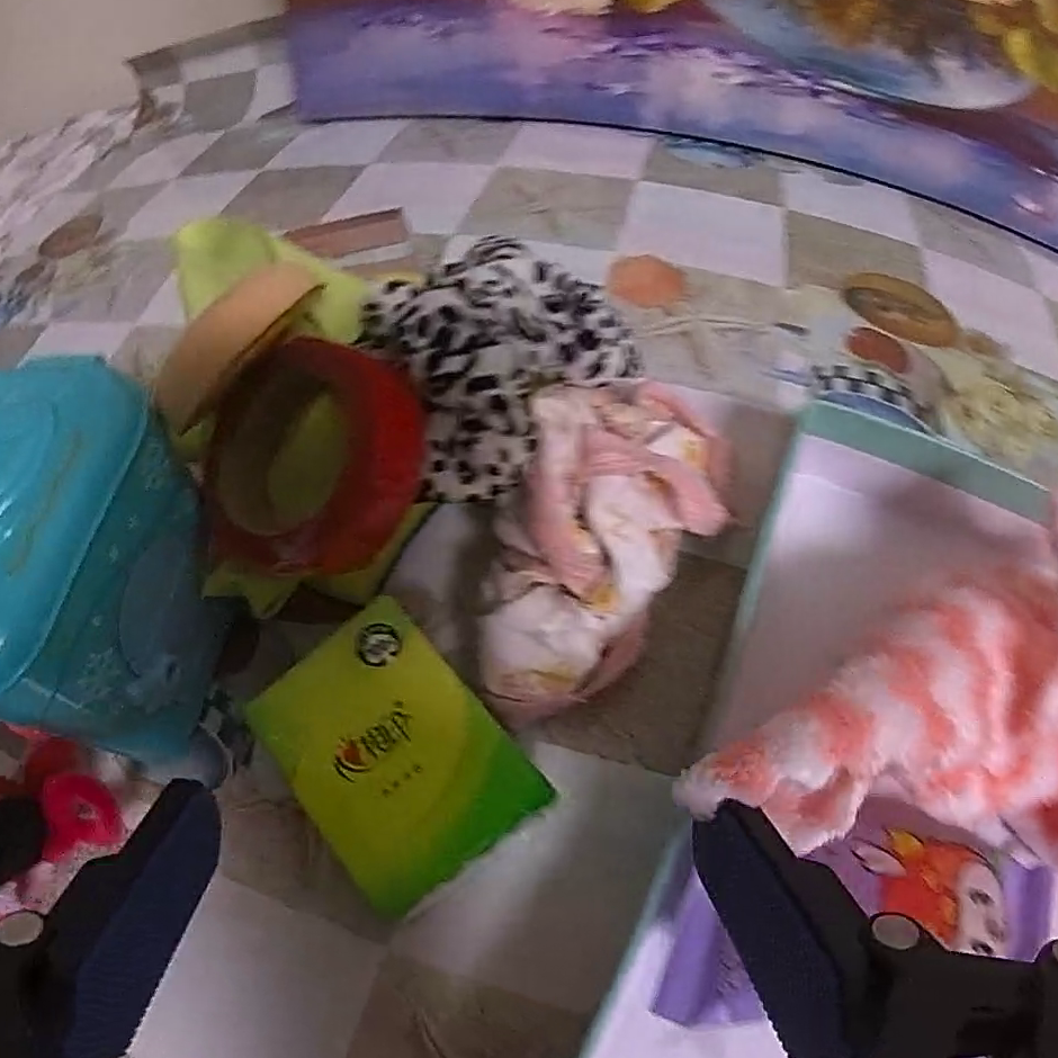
If you covered the half of the photo that doesn't show the part of the pink-and-white fluffy cloth at (1036, 705), which half would stay visible, left or right?
right
If a pan meant to centre the pink-and-white fluffy cloth at (1036, 705) went the right way but far too far, which edge of the view would the pink-and-white fluffy cloth at (1036, 705) drift toward, left or right?
left
